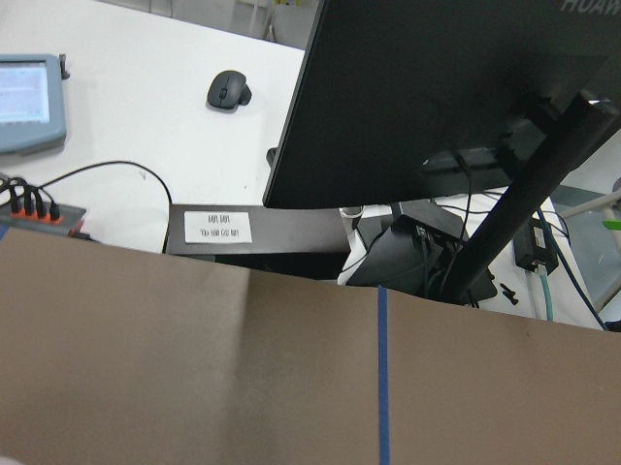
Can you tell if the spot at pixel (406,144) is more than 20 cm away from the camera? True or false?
true

